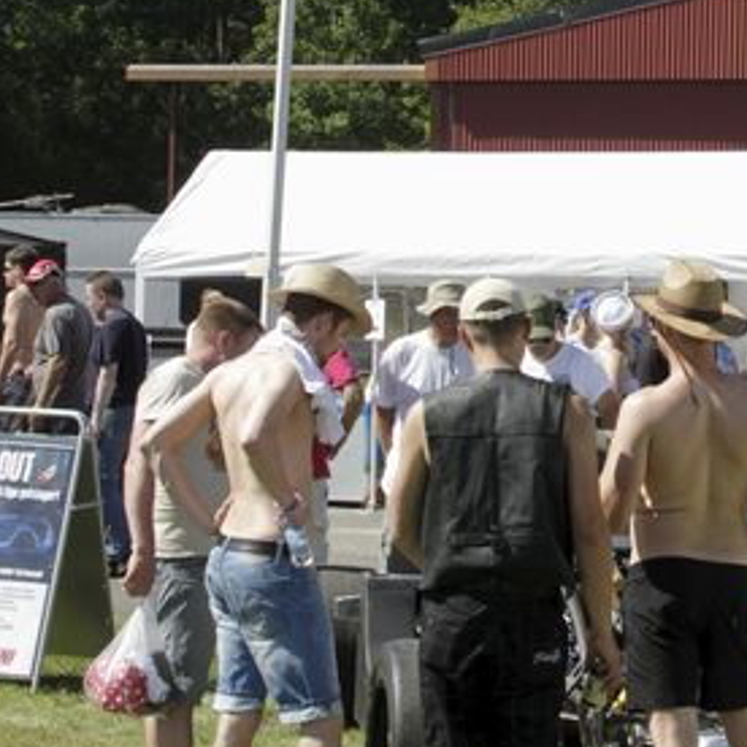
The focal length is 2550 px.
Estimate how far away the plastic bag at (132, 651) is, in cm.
782.8
